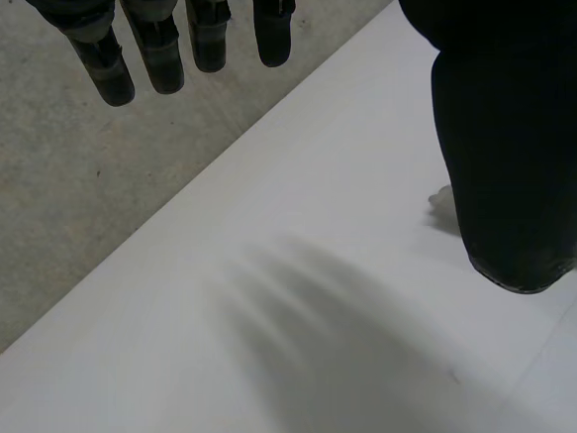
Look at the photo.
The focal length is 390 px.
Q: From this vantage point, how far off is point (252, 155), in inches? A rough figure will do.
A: Close to 22 in.
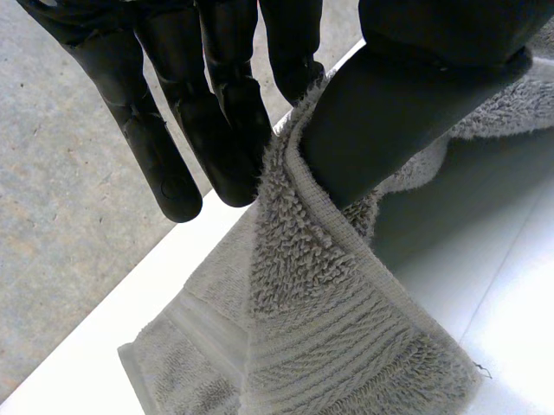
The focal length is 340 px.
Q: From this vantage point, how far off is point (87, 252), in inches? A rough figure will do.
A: Close to 22 in.
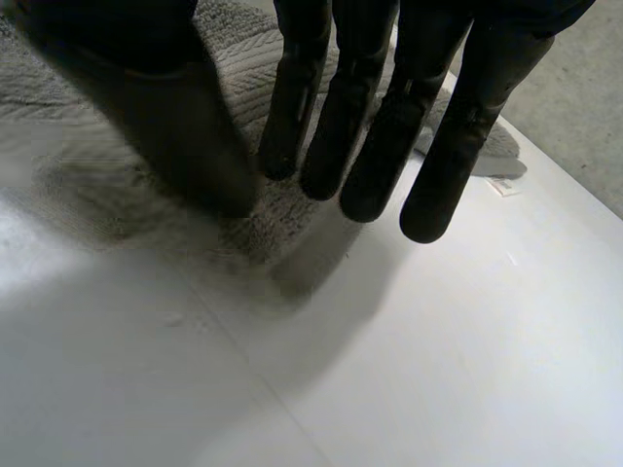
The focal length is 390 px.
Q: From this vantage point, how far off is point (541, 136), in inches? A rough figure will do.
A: Close to 20 in.
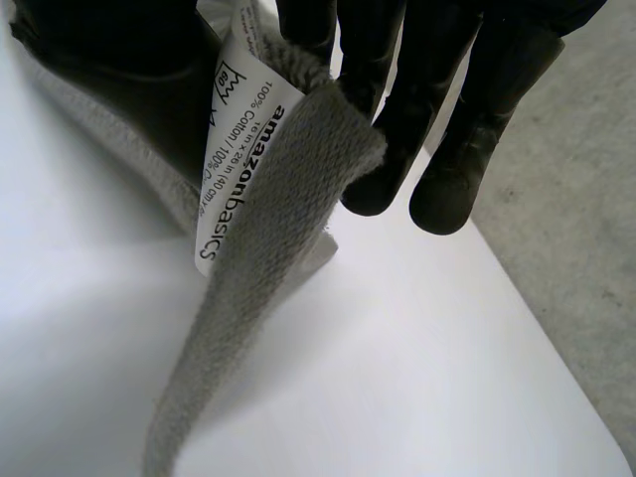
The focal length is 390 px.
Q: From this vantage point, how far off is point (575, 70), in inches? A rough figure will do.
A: Close to 22 in.
